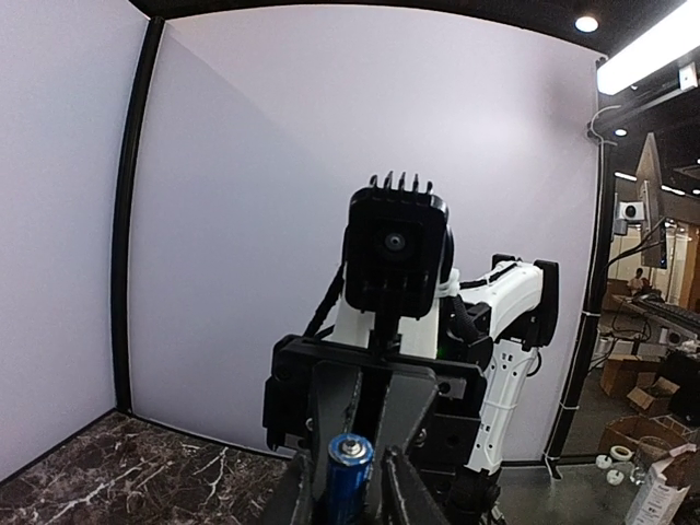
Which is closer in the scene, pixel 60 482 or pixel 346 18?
pixel 60 482

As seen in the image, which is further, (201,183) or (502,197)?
(201,183)

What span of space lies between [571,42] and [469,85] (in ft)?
0.910

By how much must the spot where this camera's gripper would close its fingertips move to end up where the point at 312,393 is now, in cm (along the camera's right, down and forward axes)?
(-1.4, -0.3, 5.1)

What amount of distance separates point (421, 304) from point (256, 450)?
2.306 feet

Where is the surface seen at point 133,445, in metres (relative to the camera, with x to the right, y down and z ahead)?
(-0.417, 0.366, 0.617)

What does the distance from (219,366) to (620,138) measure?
948mm

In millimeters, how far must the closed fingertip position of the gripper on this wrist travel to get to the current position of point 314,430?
36

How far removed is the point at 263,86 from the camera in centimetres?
69.7

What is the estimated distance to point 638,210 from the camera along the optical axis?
58.0 centimetres

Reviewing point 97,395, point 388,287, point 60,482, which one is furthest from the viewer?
point 97,395

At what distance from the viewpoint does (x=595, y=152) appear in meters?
0.614

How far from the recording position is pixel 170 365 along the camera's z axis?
785 millimetres

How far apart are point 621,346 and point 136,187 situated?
1.124 meters

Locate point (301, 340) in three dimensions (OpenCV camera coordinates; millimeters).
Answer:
(-20, 38, 183)

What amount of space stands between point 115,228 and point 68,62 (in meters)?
0.385

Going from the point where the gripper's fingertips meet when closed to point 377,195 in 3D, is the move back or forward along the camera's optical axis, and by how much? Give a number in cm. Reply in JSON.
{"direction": "forward", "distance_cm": 4.0}

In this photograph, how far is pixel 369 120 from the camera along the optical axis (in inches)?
26.63

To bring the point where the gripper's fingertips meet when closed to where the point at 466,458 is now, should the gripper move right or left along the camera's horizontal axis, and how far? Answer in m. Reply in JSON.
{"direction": "right", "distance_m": 0.057}

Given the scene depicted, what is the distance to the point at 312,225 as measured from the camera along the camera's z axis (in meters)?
0.710

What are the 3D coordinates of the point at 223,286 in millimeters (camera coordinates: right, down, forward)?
(-241, 45, 747)

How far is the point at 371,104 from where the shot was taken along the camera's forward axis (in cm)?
67.3

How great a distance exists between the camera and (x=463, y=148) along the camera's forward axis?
2.155 ft

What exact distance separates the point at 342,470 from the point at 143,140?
87.2 cm

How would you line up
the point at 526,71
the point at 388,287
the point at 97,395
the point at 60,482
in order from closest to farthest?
the point at 388,287
the point at 60,482
the point at 526,71
the point at 97,395

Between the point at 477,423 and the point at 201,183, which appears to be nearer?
the point at 477,423

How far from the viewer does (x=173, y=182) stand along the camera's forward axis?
74.4 centimetres
